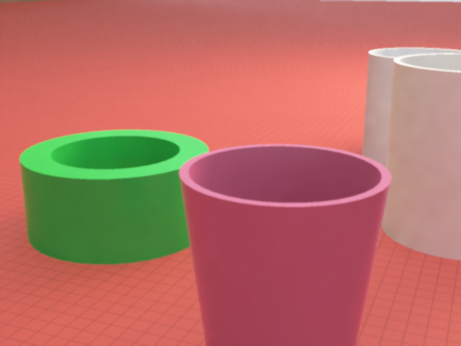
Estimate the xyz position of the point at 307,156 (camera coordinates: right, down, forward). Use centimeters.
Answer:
(2.9, -0.6, 23.4)

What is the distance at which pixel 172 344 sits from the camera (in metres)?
0.259

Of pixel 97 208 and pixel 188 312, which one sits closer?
pixel 188 312

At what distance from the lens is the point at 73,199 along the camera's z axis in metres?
0.322

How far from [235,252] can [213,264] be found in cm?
1.2

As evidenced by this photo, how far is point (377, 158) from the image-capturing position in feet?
1.663

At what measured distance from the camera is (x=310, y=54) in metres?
1.272

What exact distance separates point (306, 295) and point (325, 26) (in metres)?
1.959

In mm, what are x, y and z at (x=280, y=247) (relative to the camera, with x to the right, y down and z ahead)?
(14, 21, 178)

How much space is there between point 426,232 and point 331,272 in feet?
0.576

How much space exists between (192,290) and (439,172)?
0.472 ft

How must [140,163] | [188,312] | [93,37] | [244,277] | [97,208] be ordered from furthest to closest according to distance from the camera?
[93,37]
[140,163]
[97,208]
[188,312]
[244,277]

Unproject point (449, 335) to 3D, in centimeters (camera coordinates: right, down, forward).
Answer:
(9.4, 6.9, 26.5)

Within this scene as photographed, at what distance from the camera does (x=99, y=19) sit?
94.65 inches

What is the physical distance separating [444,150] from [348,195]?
0.402 ft

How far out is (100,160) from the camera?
0.407 m

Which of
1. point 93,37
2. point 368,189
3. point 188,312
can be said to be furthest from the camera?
point 93,37

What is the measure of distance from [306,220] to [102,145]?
255mm

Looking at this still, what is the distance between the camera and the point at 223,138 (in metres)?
0.595

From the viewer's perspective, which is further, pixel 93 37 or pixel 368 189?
pixel 93 37

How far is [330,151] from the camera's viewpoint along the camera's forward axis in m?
0.229

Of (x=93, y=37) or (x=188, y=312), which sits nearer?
(x=188, y=312)

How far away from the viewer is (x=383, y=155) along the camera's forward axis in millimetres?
501
